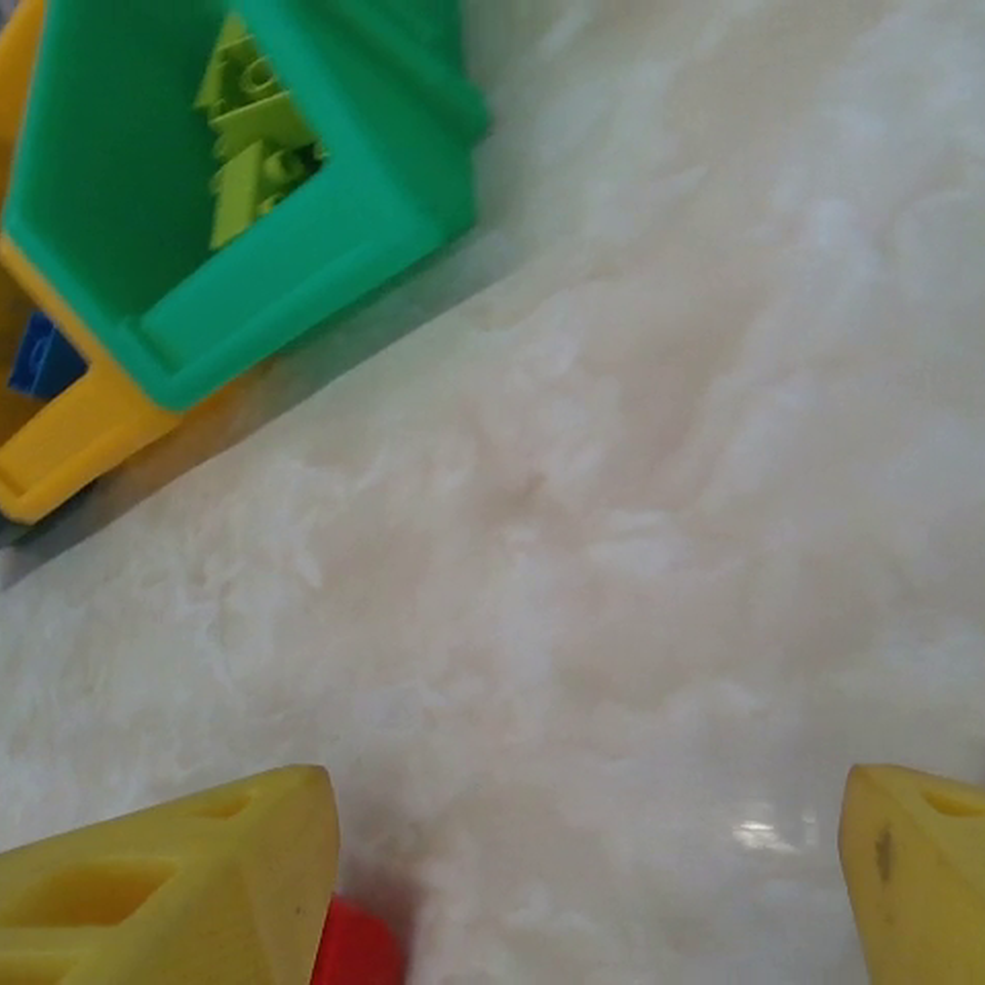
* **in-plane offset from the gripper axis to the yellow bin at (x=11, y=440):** 21.4 centimetres left, 3.7 centimetres down
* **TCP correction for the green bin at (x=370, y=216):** 5.1 centimetres left, 5.0 centimetres up
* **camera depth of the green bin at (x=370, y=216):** 18.9 centimetres
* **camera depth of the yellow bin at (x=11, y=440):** 29.8 centimetres
